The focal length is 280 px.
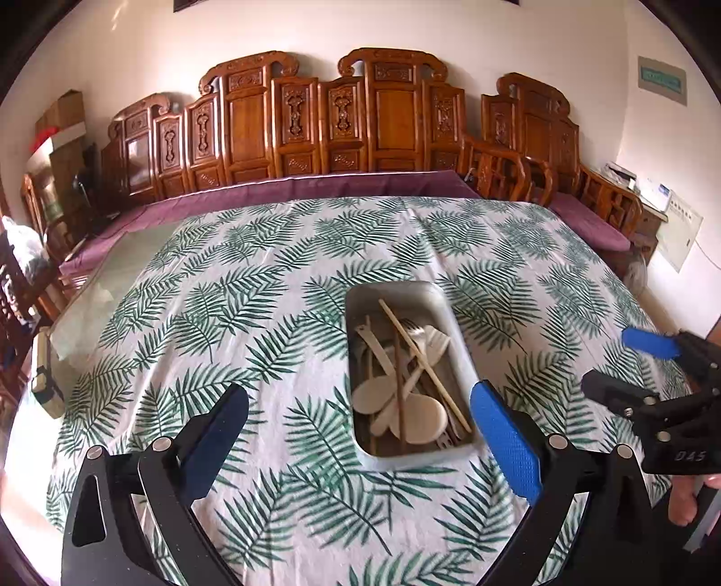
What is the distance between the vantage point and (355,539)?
0.584ft

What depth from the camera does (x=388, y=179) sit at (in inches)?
41.76

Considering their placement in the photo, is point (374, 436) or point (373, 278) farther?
point (373, 278)

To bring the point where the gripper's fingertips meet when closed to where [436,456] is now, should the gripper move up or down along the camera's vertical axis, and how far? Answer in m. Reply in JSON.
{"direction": "down", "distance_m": 0.089}

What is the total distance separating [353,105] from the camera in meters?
1.032

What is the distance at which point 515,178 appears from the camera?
0.790 m

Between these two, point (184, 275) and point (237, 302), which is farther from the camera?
point (184, 275)

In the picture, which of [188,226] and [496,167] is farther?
[496,167]

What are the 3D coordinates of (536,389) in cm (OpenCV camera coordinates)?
(21.6, 10.1, 28.0)

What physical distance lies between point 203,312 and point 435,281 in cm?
36.6

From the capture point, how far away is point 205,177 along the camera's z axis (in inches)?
44.81

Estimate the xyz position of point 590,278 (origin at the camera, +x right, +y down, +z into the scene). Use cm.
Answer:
(49.8, -6.1, 44.4)

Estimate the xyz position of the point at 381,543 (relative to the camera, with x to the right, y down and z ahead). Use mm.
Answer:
(18, 205, 175)

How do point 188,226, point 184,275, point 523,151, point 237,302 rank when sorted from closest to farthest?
point 237,302, point 184,275, point 188,226, point 523,151

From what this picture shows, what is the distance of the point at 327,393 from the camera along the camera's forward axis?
0.948 feet

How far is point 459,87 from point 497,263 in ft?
3.849

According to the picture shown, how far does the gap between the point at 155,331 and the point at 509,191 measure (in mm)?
1083

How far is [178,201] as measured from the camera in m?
1.069

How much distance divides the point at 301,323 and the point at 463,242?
35.4 centimetres

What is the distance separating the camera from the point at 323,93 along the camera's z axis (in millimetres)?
991

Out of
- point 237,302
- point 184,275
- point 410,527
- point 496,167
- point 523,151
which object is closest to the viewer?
point 410,527

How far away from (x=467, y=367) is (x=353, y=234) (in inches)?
14.23

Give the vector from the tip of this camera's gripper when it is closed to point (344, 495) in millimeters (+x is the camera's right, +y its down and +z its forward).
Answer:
(-14, 137, 79)

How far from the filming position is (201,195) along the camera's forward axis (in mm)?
1086

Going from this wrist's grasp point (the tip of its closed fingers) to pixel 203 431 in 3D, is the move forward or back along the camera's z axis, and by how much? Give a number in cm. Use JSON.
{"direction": "back", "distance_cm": 5.4}

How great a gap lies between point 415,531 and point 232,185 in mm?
1387

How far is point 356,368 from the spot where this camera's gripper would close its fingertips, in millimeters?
173
